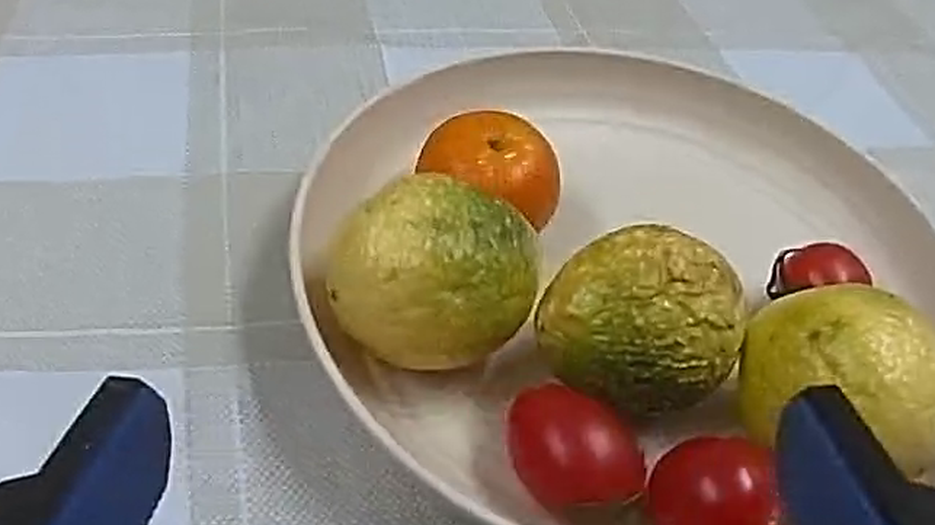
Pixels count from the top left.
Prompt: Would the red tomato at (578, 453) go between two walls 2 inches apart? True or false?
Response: True

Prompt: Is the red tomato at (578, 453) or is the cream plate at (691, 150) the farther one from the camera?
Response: The cream plate

